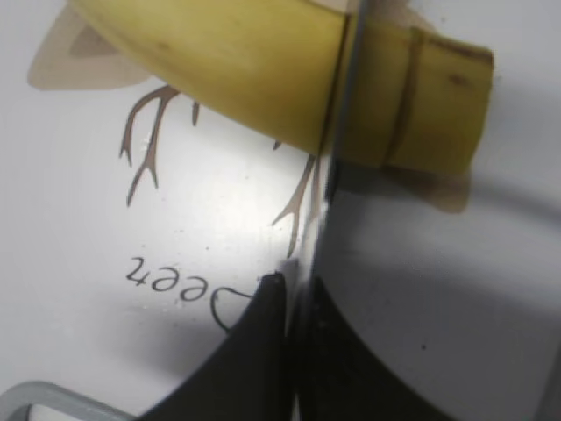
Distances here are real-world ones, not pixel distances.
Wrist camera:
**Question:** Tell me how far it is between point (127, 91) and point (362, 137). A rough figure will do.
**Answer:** 67 mm.

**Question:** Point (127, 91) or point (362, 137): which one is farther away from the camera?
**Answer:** Point (127, 91).

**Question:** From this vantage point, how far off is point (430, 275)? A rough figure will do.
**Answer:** 115 mm.

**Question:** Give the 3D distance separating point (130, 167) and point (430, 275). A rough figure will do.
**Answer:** 87 mm.

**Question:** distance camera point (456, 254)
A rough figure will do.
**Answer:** 114 mm.

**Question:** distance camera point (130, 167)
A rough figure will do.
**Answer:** 120 mm.

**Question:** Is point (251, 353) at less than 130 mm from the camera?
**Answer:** Yes.

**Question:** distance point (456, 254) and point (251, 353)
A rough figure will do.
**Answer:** 63 mm.

